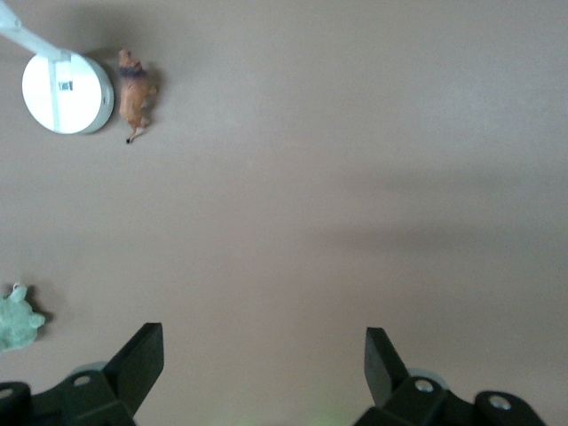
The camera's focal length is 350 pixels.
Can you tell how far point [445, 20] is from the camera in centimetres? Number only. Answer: 49.0
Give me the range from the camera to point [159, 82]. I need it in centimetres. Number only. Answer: 52.3
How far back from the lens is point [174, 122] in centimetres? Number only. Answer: 53.5
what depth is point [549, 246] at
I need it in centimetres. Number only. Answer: 55.4
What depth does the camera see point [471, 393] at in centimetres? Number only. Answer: 61.8
